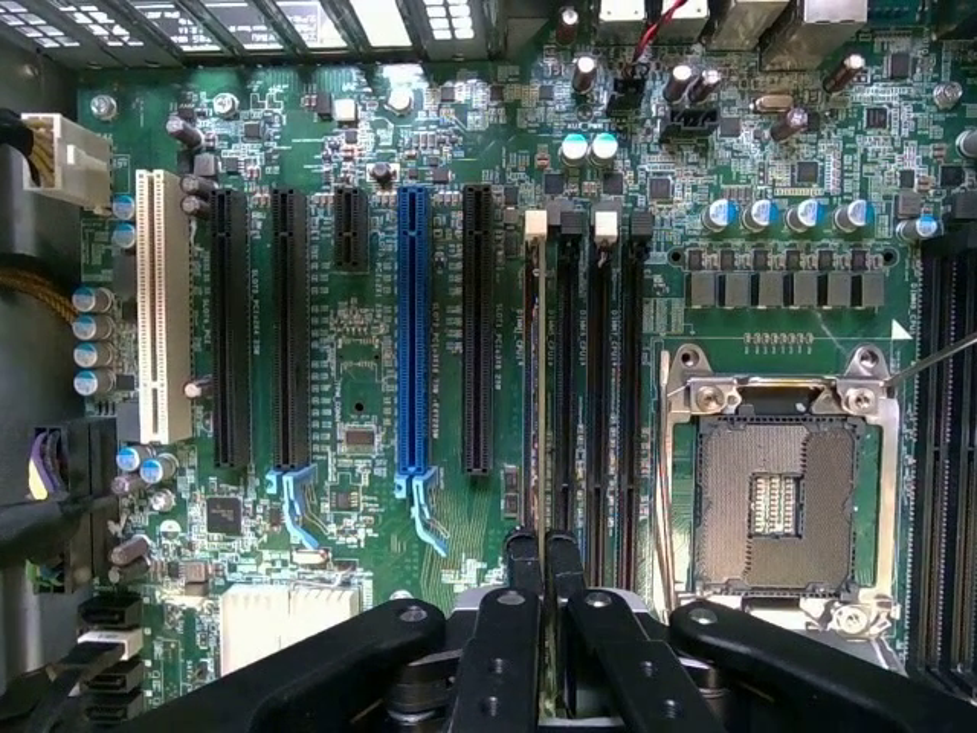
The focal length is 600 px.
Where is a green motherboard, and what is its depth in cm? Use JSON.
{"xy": [602, 327], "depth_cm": 19.0}
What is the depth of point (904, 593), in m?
0.191
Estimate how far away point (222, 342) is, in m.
0.193
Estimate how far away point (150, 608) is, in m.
0.205
